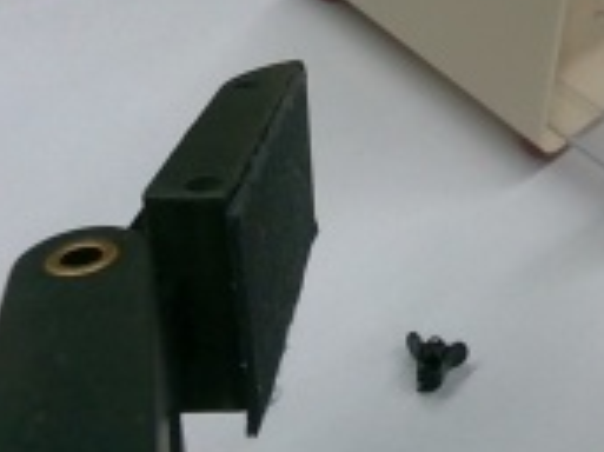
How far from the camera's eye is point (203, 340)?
0.085m

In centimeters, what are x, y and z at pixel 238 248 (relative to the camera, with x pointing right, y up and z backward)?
(-0.6, -0.2, -8.1)

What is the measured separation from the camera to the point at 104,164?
274 millimetres

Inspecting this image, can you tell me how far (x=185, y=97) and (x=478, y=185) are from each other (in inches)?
4.52

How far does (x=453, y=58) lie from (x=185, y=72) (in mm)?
110

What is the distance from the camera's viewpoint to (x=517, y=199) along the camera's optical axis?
0.238m

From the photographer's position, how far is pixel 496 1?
20.5 cm

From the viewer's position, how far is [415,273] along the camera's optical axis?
0.227 m

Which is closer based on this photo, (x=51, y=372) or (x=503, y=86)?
(x=51, y=372)

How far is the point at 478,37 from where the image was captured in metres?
0.221

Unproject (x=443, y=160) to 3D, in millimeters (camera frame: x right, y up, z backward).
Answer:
(48, 22, -253)

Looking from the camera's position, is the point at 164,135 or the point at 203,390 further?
the point at 164,135

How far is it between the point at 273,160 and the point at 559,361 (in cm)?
13.8

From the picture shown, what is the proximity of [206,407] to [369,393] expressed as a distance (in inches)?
4.85

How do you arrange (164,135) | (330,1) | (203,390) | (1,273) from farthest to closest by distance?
(330,1) → (164,135) → (1,273) → (203,390)

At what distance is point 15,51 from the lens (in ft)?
1.057

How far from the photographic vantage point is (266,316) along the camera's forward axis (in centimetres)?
9.1

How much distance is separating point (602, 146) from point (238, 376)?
0.498 feet

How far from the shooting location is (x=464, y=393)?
201 mm

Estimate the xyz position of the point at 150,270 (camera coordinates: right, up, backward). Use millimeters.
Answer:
(-14, -4, -76)

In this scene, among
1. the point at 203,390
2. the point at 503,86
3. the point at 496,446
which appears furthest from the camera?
the point at 503,86

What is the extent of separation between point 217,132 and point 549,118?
0.493 ft

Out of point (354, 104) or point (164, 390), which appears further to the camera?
point (354, 104)
